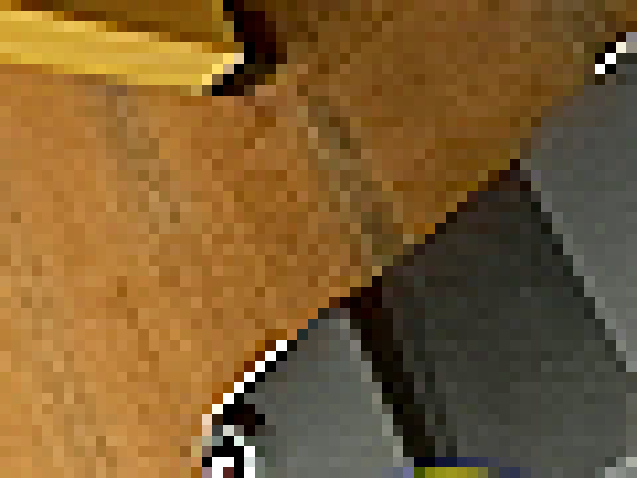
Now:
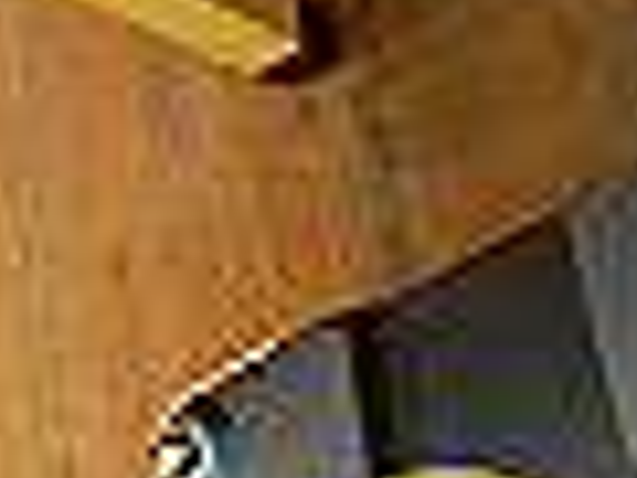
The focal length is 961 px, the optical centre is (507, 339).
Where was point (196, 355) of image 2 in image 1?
[217, 368]
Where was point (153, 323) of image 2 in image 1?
[169, 348]
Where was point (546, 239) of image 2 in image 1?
[511, 184]
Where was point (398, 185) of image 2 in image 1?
[363, 165]
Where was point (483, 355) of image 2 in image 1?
[477, 306]
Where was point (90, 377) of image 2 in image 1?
[122, 411]
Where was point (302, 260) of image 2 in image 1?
[293, 256]
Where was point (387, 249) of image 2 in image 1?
[370, 227]
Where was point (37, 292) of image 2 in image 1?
[52, 344]
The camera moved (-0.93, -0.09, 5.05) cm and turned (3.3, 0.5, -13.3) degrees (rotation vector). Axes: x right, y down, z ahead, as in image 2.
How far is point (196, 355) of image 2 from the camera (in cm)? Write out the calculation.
Match in image 1: (217, 368)
Lens distortion: small
Corrected for the turn = (217, 368) rotated by (-3.3, -0.5, 13.3) degrees = (202, 354)
Disparity in x = 202 - 196 = 6 px, too small to triangulate
Depth by eye ~ 115.1 cm
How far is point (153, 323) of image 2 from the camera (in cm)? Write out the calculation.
Match in image 1: (169, 348)
Lens distortion: small
Corrected for the turn = (169, 348) rotated by (-3.3, -0.5, 13.3) degrees = (160, 324)
Disparity in x = 160 - 153 = 7 px, too small to triangulate
Depth by eye ~ 119.4 cm
